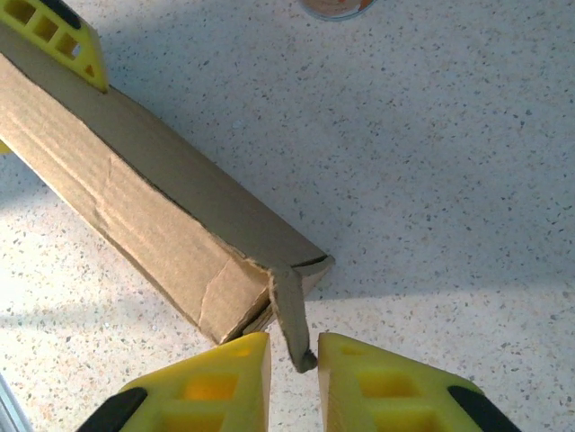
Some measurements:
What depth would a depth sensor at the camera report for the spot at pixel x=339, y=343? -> 8.2 centimetres
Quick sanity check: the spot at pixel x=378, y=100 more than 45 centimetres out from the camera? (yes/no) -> no
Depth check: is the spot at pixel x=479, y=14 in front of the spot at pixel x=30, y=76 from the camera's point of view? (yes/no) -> no
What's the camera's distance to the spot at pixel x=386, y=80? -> 27.4 centimetres
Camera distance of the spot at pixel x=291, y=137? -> 27.9 centimetres
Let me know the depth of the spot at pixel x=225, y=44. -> 30.1 centimetres
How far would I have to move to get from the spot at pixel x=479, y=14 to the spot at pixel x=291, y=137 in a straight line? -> 17.3 centimetres
